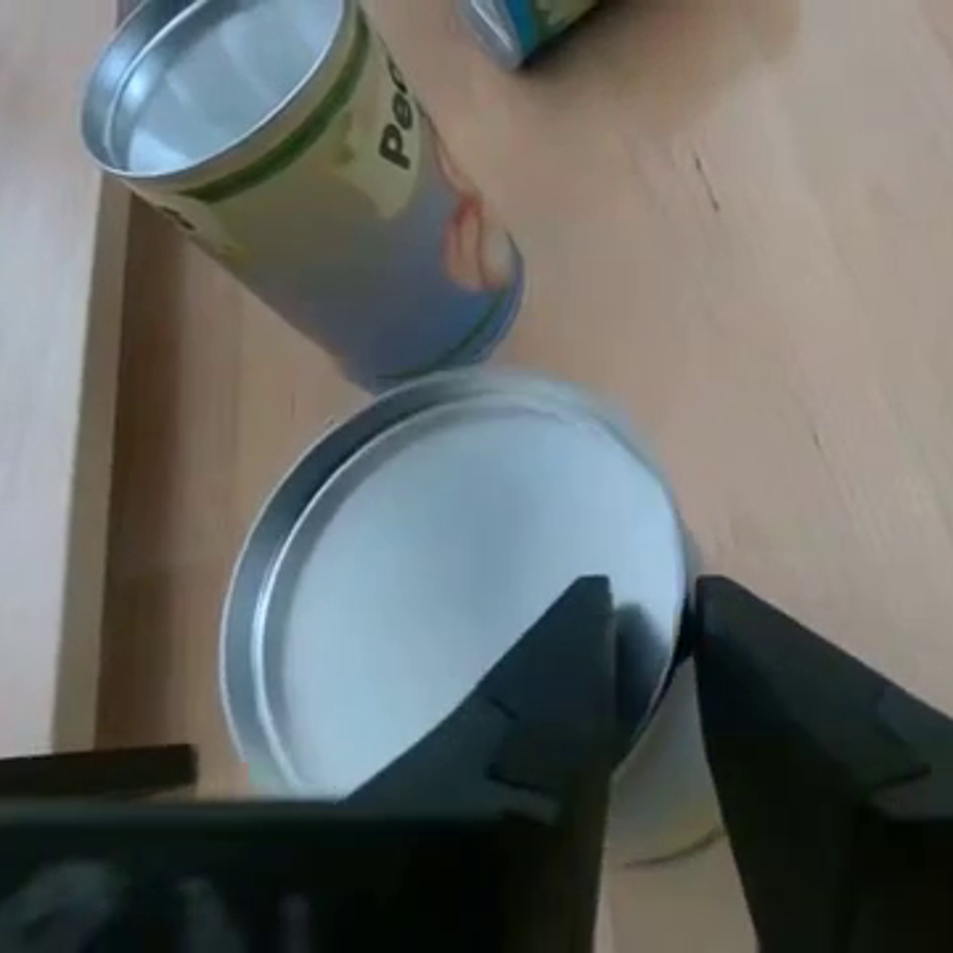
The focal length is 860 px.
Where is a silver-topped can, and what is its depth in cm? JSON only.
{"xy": [255, 120], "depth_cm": 17.5}
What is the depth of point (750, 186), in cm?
24.6
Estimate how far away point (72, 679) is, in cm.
20.4
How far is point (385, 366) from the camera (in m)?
0.244
